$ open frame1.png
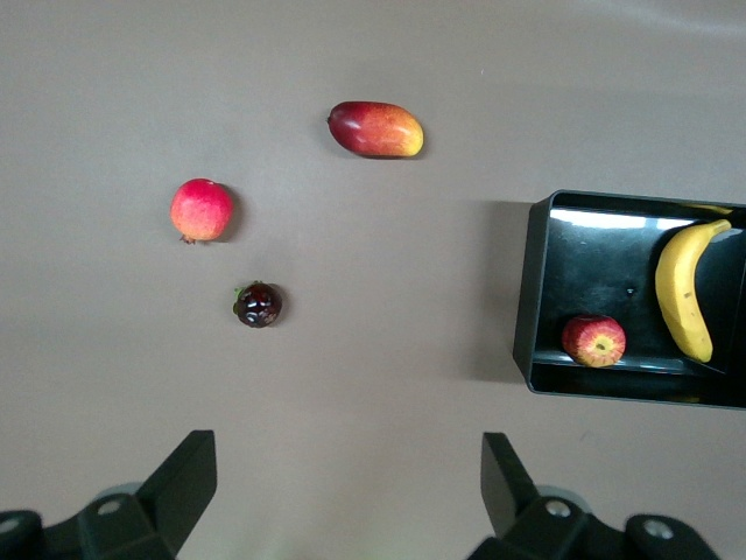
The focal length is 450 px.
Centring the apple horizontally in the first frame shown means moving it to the left.
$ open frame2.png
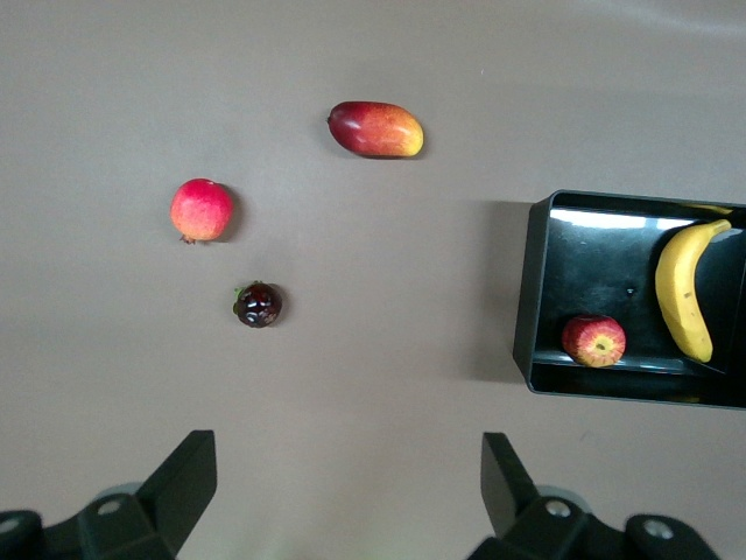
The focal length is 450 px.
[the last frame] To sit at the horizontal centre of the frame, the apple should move left.
